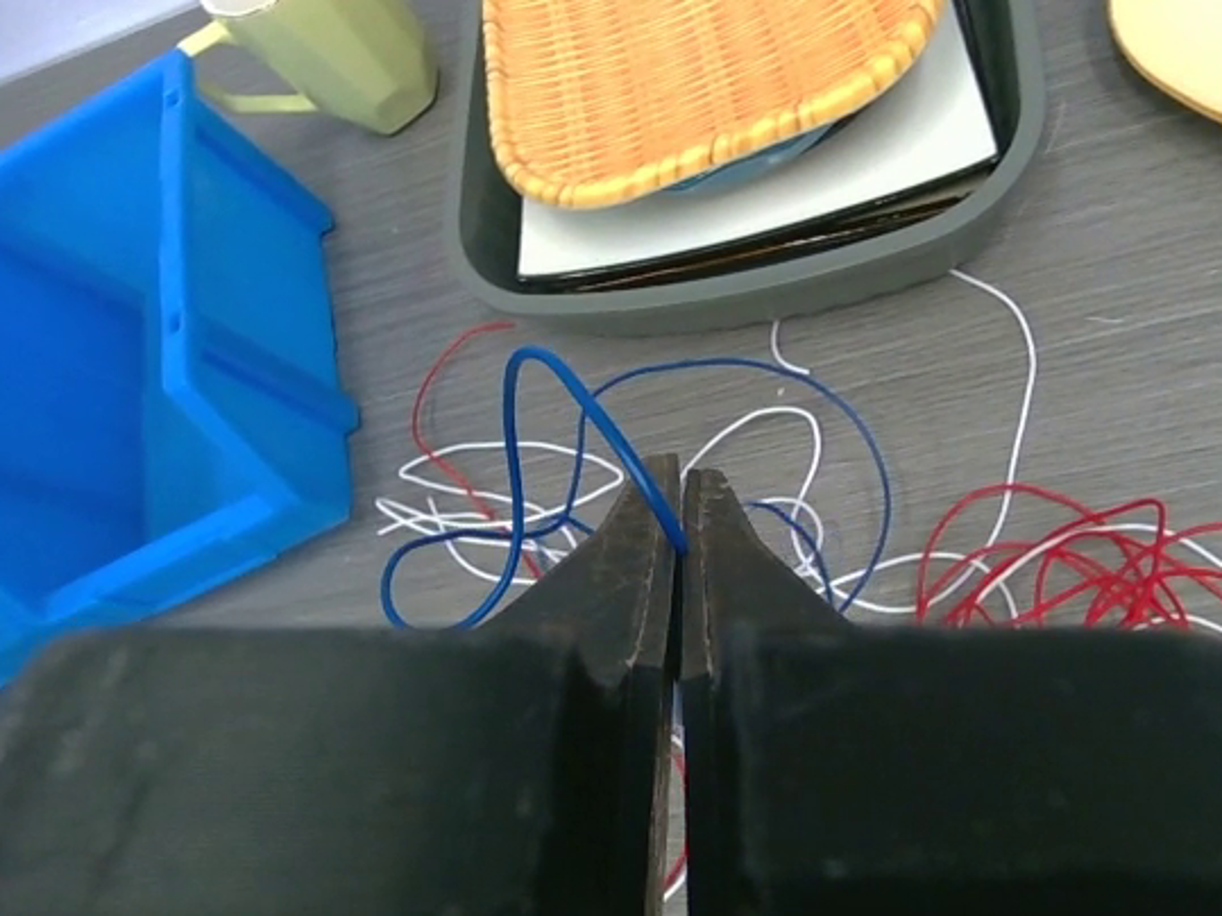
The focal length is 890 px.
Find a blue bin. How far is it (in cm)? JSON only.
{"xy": [91, 520], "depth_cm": 43.7}
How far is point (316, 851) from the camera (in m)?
0.029
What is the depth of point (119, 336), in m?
0.506
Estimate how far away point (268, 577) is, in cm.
42.7
